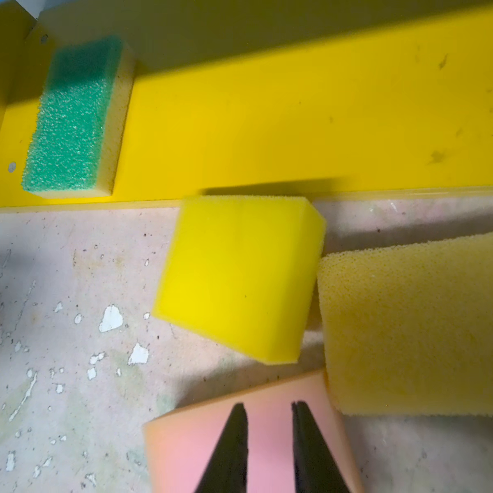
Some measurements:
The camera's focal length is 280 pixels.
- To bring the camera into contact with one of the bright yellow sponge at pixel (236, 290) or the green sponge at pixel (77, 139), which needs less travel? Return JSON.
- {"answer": "the bright yellow sponge"}
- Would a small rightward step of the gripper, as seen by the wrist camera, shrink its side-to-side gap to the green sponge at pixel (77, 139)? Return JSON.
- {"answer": "no"}
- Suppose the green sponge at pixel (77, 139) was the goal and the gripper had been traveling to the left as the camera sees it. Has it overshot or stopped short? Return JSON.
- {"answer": "stopped short"}
